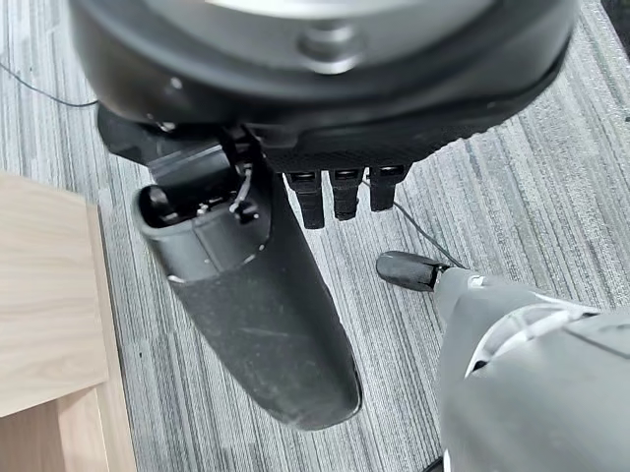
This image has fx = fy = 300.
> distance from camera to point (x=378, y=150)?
62 mm
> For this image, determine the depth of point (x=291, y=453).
591 mm
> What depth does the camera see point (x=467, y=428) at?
150 mm
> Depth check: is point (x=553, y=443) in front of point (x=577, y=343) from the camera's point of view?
Yes
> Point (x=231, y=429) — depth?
621 mm
